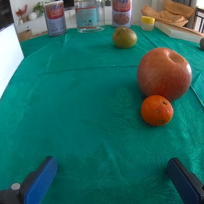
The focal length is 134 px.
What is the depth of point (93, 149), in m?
0.122
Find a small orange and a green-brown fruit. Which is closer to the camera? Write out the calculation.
Small orange: at (157, 110), depth ≈ 12.2 cm
Green-brown fruit: at (124, 37), depth ≈ 22.5 cm
Depths: 12.2 < 22.5
Answer: small orange
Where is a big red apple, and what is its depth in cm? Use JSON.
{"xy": [164, 73], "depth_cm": 12.2}
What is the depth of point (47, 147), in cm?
12.3
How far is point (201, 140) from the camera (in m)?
0.125
